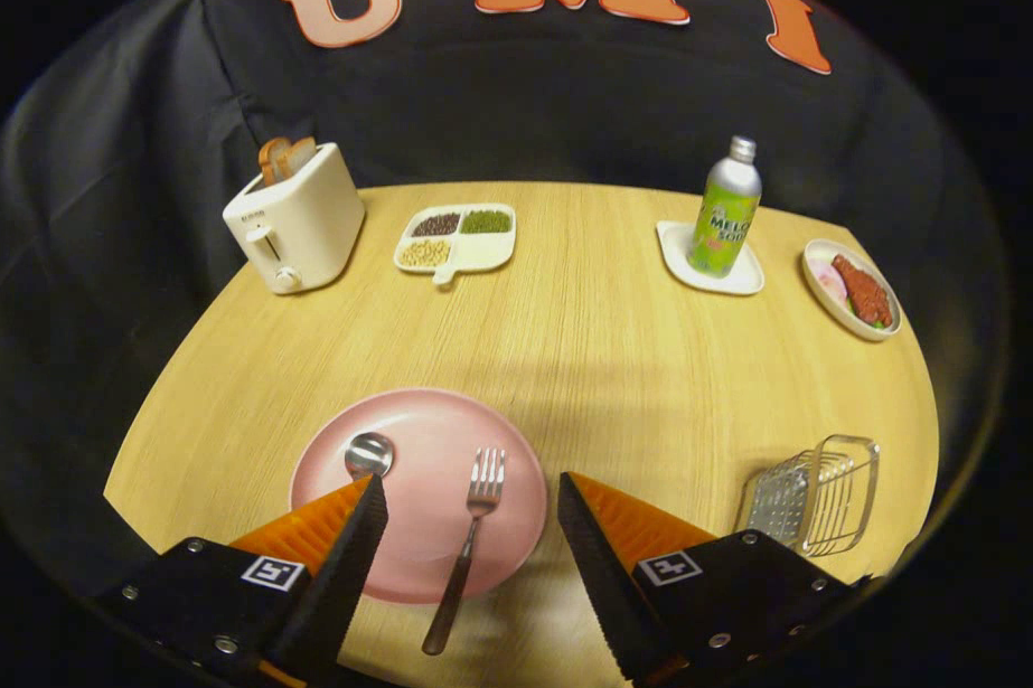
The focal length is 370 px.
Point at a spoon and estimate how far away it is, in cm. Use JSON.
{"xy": [369, 449], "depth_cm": 29.3}
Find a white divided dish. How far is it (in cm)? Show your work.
Pixel: (479, 250)
Edge pixels: (395, 248), (514, 241)
Span in pixels = sqrt((514 - 395)^2 + (248 - 241)^2) = 119 px
Actual span: about 16.6 cm
Depth = focal length * actual span / span in pixels = 370 * 16.6 / 119 = 51.6 cm
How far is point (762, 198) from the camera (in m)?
0.485
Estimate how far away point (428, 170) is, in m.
0.730
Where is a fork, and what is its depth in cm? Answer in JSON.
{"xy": [485, 490], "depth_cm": 26.6}
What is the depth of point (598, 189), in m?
0.576
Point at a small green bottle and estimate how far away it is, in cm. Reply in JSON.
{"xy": [733, 182], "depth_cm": 27.4}
